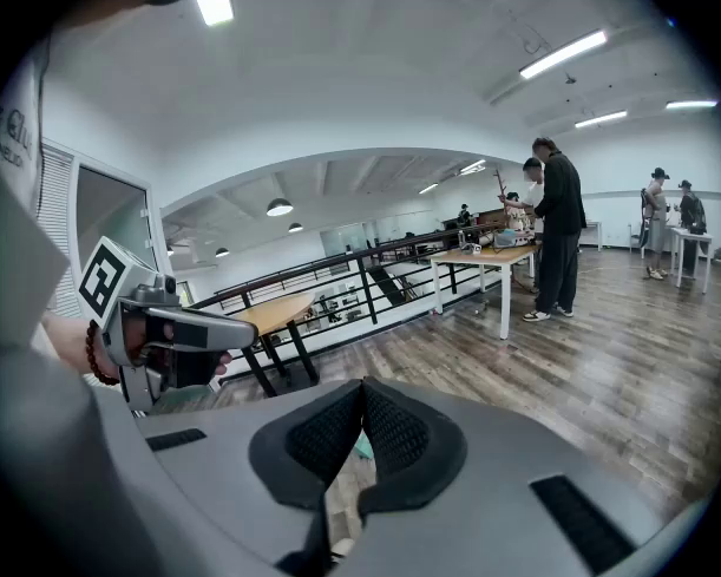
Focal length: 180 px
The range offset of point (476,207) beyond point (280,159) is 392cm.
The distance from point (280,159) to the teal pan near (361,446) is 257cm.
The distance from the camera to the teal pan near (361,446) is 84cm.
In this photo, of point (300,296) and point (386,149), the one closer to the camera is point (300,296).
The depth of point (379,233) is 664cm.
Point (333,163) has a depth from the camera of 458cm.
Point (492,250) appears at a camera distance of 153cm.
